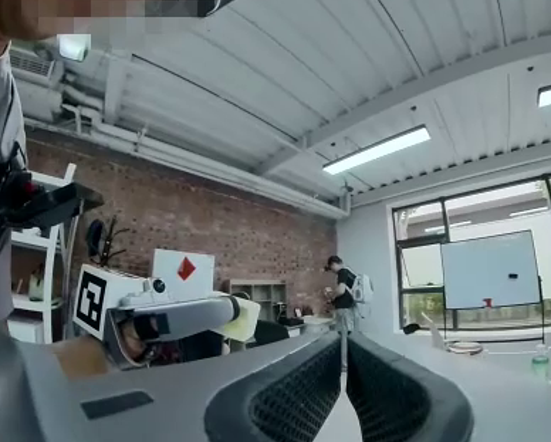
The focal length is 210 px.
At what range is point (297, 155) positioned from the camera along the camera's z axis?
2436 mm

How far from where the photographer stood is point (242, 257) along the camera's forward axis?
9.525 ft

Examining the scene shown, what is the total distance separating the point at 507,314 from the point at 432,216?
195.9 centimetres

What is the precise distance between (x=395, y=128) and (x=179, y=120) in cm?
236.3

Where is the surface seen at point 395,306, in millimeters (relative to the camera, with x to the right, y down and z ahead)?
(1896, 1423, 2978)

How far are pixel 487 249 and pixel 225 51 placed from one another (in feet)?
11.027

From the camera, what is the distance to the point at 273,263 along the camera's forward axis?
10.398 feet

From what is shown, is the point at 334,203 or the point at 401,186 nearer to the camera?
the point at 401,186

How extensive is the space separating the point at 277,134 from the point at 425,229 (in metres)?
2.761

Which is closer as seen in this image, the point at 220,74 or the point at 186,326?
the point at 186,326

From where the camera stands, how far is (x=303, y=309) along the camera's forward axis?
329.6 centimetres

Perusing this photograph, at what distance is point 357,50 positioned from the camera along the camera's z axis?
129.2cm

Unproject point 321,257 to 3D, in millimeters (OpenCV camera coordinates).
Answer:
(807, 667, 3764)

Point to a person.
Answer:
(344,287)

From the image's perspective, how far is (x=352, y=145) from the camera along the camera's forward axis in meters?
2.435

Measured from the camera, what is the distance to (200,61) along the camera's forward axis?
5.180 feet

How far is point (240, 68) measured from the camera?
1628mm

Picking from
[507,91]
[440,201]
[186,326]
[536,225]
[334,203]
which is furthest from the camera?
[334,203]
